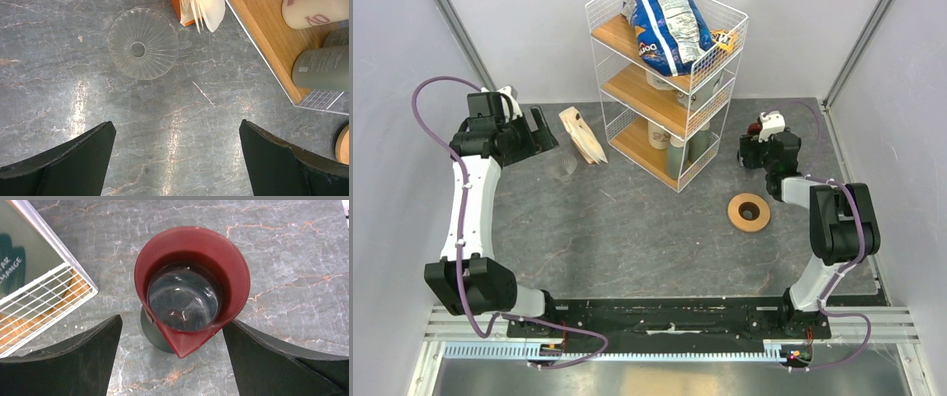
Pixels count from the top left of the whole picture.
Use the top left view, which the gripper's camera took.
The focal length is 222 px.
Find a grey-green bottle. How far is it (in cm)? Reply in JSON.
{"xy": [338, 67], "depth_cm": 36.5}
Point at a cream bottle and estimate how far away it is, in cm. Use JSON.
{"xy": [323, 1], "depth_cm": 35.1}
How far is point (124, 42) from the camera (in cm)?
32.7
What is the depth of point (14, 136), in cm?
33.5
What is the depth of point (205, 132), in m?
0.432
